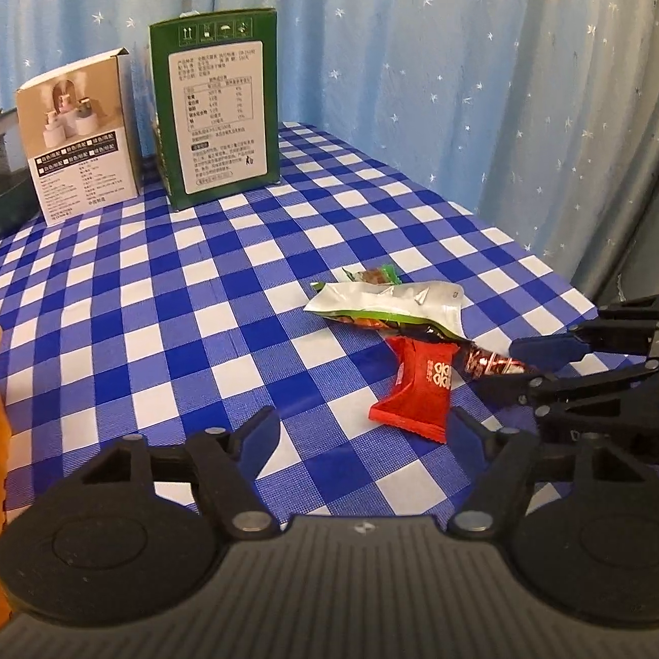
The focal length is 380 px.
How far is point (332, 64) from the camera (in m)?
0.595
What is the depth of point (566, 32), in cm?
57.0
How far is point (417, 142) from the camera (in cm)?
75.7
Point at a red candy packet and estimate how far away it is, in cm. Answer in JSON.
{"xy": [417, 406], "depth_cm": 20.4}
